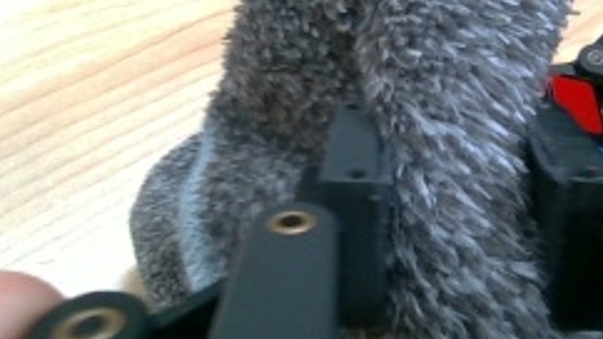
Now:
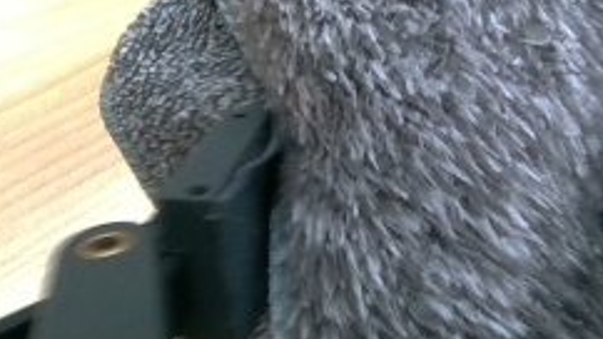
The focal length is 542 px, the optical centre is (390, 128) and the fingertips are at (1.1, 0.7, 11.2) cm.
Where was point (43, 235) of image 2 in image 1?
[96, 213]
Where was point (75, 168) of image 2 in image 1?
[125, 150]
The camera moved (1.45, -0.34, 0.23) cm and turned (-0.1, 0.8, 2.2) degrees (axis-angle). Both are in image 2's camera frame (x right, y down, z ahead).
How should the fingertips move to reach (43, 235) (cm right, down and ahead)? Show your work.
In image 1: (96, 213)
Lens distortion: small
Without the rotation = (96, 213) rotated by (0.1, -0.8, -2.2) degrees = (90, 224)
Shift in x = 90 - 43 = 47 px
Pixels from centre = 90 - 390 = -300 px
Depth = (focal length * move right - pixels from centre * move ahead) / shift = (542 * 1.45 - (-300) * 0.23) / 47 = (785.9 - (-69)) / 47 = 854.9 / 47 = 18.2 cm
Right of the camera = (x - centre x) * depth / focal length = (43 - 390) * 18.2 / 542 = -11.7 cm
Down from the camera = (y - centre y) * depth / focal length = (235 - 128) * 18.2 / 542 = 3.6 cm
From the fingertips = (right, down, depth) - fingertips = (-11.7, 3.6, 18.2) - (1.1, 0.7, 11.2) = (-12.8, 2.9, 7.0) cm
Between the fingers? no
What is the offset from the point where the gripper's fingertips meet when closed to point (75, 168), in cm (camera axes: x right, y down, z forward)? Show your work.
In image 1: (125, 150)
Lens distortion: small
Without the rotation = (125, 150) rotated by (0.1, -0.8, -2.2) degrees = (117, 160)
Shift in x = 117 - 75 = 42 px
Pixels from centre = 117 - 390 = -273 px
Depth = (focal length * move right - pixels from centre * move ahead) / shift = (542 * 1.45 - (-273) * 0.23) / 42 = (785.9 - (-62.79)) / 42 = 848.69 / 42 = 20.2 cm
Right of the camera = (x - centre x) * depth / focal length = (75 - 390) * 20.2 / 542 = -11.7 cm
Down from the camera = (y - centre y) * depth / focal length = (168 - 128) * 20.2 / 542 = 1.5 cm
From the fingertips = (right, down, depth) - fingertips = (-11.7, 1.5, 20.2) - (1.1, 0.7, 11.2) = (-12.8, 0.8, 9.0) cm
Between the fingers? no
